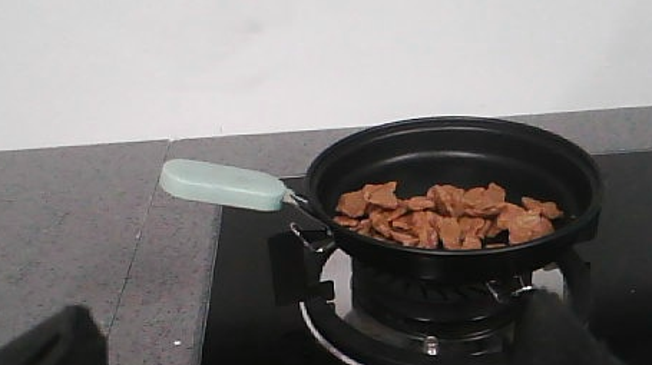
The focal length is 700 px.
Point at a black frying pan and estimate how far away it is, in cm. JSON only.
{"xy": [459, 151], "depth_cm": 47.0}
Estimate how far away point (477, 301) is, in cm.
38.7
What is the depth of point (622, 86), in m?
0.688
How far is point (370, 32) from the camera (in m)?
0.644
